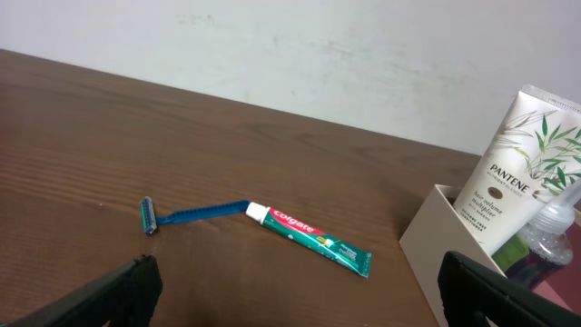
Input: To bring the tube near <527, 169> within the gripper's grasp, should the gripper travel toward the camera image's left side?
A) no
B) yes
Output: A
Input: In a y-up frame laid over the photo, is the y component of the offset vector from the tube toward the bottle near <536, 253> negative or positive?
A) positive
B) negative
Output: B
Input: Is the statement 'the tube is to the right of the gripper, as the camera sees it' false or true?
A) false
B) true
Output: B
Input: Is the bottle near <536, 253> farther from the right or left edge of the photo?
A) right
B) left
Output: B
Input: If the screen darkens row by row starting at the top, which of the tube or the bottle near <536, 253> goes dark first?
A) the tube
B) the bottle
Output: A
